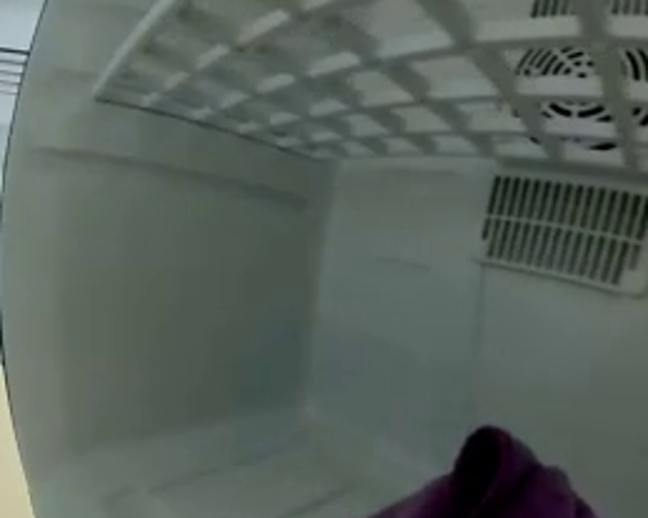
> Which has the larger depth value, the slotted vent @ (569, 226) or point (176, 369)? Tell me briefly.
Point (176, 369), it's more distant.
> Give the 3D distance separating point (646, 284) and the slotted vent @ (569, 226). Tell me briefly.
1.9 inches
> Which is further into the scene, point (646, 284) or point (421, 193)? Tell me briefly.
Point (421, 193) is the farther one.
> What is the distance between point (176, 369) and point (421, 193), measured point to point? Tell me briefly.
Somewhere around 7.4 inches.
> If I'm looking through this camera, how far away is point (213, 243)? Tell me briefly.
I'd say 9.9 inches.
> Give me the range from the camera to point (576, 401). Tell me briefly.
It's roughly 5.8 inches from the lens.
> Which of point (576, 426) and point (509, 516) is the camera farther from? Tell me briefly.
Point (576, 426), by depth.
